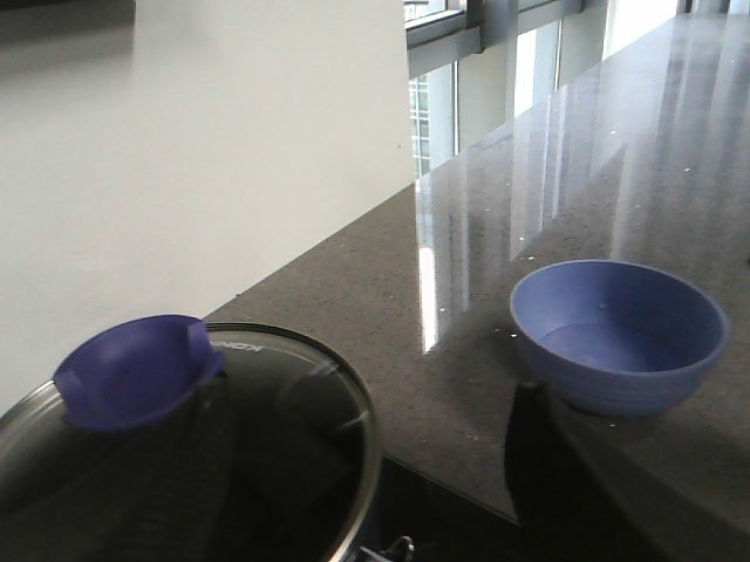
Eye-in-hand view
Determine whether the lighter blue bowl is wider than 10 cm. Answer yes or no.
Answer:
yes
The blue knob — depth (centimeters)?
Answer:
~23.5 cm
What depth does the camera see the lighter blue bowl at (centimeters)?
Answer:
~49.2 cm
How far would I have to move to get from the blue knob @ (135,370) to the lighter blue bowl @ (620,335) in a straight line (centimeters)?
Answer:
~39.9 cm
